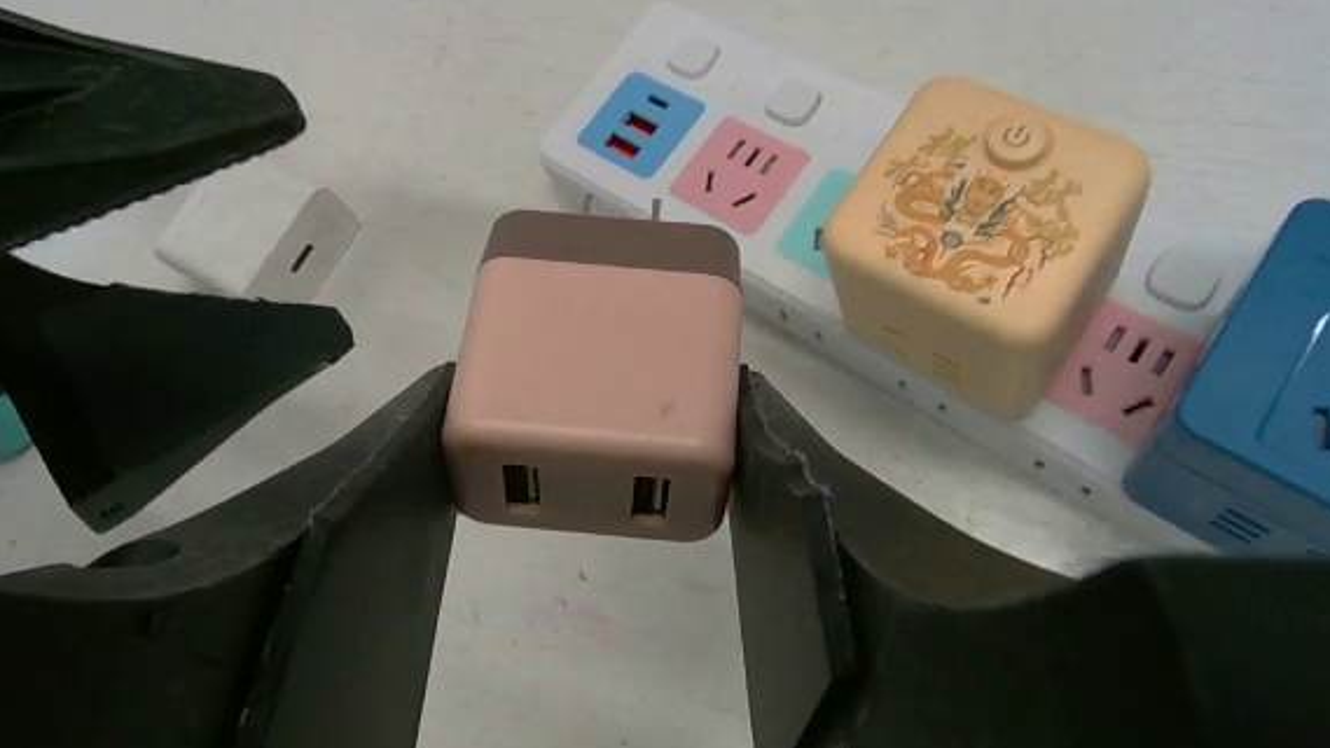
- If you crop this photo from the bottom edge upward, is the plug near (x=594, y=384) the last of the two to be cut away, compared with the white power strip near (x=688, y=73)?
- No
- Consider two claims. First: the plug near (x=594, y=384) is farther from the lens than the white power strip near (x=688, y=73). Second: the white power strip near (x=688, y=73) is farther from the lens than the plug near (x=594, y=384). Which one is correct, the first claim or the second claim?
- The second claim
